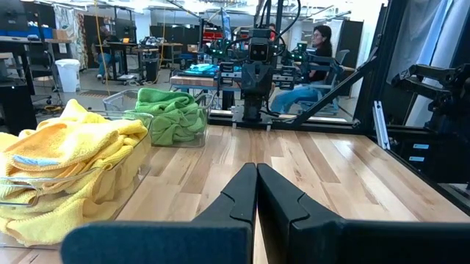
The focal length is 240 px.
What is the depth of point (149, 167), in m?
0.491
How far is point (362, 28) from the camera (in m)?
4.127
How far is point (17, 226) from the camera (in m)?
0.254
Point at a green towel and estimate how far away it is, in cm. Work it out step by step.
Position in the image: (180, 121)
Edge pixels: (166, 145), (173, 92)
Size in the image = √((173 - 166)² + (145 - 92)²) = 53 px
Real size ≈ 13.4 cm
Depth = focal length × real size / size in the image = 240 × 13.4 / 53 = 60.7 cm
